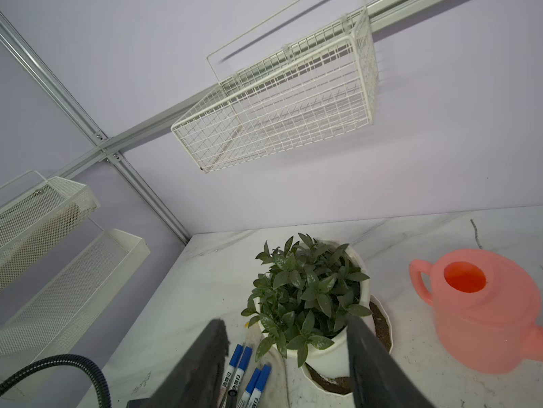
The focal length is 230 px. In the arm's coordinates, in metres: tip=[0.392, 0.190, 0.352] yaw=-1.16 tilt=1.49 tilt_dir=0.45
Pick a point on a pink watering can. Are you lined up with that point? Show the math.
Pink watering can: pixel (482, 317)
Spot straight below the gripper: below the picture
Error right in the picture ≈ 0.134 m
Error up in the picture ≈ 0.085 m
Picture right, in the arm's axes = (cos(yaw), sin(yaw)) = (cos(-1.16), sin(-1.16)) = (0.399, -0.917)
Picture up, in the arm's axes = (-sin(yaw), cos(yaw)) = (0.917, 0.399)
Move = error right * picture right + error up * picture up = 0.134 * (0.399, -0.917) + 0.085 * (0.917, 0.399) = (0.131, -0.089) m
Target = tip + move = (0.392, 0.190) + (0.131, -0.089) = (0.523, 0.101) m
Distance to move = sqrt(0.131^2 + (-0.089)^2) = 0.158 m
Lined up (within 0.02 m)? 0.158 >= 0.02, so no
